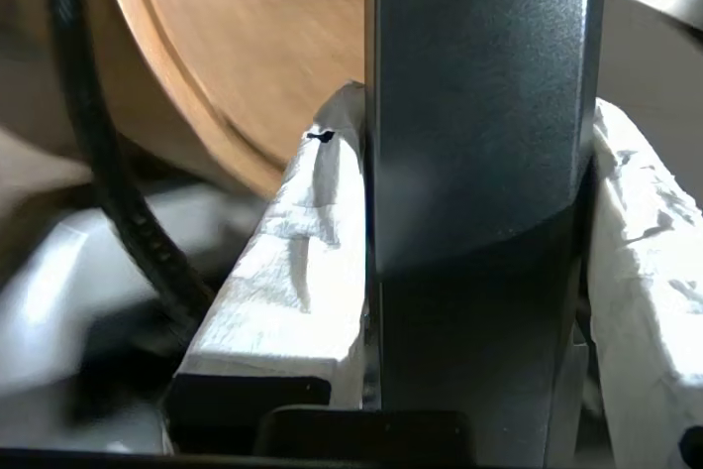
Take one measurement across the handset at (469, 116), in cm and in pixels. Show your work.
True size: about 4.0 cm
Endpoints: (369, 112), (590, 122)
Apparent size = sqrt((590 - 369)^2 + (122 - 112)^2) = 221 px
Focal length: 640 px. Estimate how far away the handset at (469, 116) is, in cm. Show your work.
Distance = focal length * true size / apparent size = 640 * 4.0 / 221 = 11.6 cm
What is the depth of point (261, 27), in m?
0.332
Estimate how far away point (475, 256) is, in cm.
12.1
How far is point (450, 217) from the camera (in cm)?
11.9
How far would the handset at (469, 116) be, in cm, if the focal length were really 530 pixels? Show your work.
Distance = focal length * true size / apparent size = 530 * 4.0 / 221 = 9.6 cm
